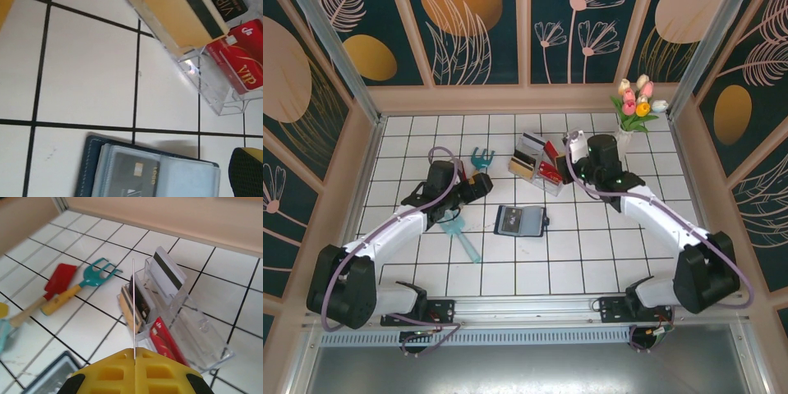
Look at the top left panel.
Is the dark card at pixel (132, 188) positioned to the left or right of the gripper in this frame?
Right.

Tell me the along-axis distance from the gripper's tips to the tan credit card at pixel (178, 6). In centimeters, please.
18.0 cm.

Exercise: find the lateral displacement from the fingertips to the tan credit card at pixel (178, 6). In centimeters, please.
7.1 cm right.

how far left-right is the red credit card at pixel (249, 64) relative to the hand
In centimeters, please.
16.3 cm right.

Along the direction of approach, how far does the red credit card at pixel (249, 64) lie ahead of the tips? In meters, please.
0.189 m.

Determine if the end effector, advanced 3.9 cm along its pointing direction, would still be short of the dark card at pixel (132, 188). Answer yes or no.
Yes.

